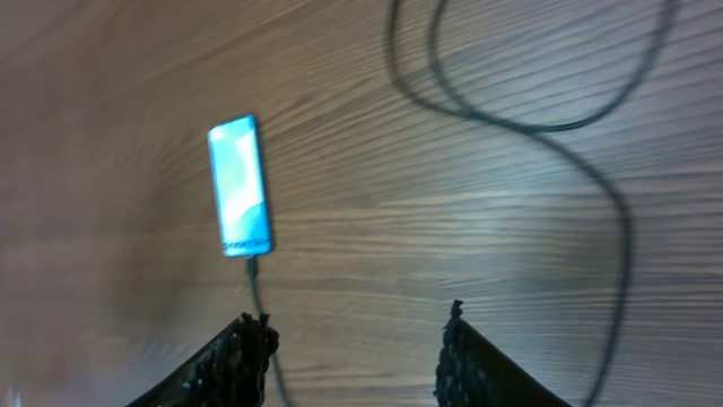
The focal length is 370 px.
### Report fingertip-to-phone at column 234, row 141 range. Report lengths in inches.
Around 14.7 in.

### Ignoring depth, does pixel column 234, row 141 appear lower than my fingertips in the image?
No.

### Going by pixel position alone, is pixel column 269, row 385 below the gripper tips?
Yes.

